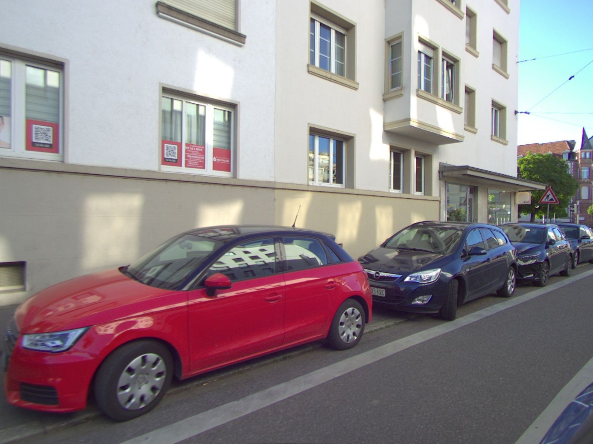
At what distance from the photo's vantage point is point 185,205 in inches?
288

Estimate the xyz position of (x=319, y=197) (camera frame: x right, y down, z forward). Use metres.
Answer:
(0.62, -0.63, 9.86)

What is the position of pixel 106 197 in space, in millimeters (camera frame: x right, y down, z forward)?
(-3328, -416, 6349)

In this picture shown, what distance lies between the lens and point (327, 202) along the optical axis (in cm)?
1006

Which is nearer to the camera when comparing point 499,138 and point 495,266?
point 495,266

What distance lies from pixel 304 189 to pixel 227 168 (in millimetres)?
2170

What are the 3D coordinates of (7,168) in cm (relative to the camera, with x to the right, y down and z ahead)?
(-435, -77, 542)

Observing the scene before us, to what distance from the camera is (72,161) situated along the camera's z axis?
604cm

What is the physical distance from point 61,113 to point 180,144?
2.12 m

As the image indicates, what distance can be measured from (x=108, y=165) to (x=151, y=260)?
139 inches

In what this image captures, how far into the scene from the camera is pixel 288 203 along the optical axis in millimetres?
9115

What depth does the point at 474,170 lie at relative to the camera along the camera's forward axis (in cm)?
1368

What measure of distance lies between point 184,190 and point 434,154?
10.1 metres

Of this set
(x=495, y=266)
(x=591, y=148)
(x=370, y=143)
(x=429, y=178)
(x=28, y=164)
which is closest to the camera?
(x=28, y=164)

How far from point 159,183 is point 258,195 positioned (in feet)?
7.67

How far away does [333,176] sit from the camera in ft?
43.1

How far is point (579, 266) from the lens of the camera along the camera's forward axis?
12.5m

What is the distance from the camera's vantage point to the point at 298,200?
30.6 ft

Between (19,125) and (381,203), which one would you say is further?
(381,203)

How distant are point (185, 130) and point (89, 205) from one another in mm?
2404

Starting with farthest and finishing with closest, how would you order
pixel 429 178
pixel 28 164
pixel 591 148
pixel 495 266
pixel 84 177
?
1. pixel 591 148
2. pixel 429 178
3. pixel 495 266
4. pixel 84 177
5. pixel 28 164

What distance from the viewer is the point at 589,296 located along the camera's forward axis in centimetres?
745

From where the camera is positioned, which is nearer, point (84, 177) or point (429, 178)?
point (84, 177)
